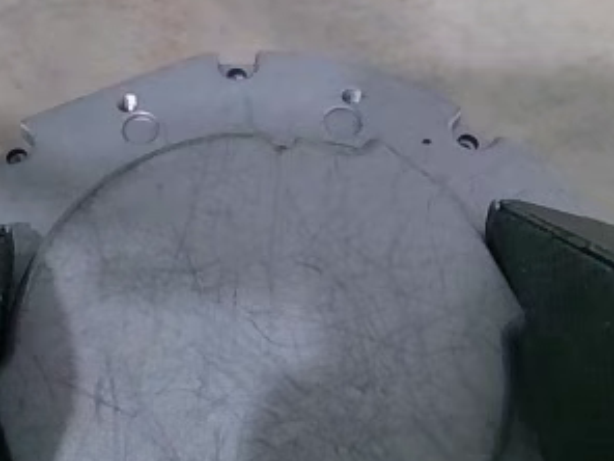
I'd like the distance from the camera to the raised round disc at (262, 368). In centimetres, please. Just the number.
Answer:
9.1
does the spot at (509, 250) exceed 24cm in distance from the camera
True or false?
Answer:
false
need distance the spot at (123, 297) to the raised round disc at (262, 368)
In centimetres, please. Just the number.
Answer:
1.8
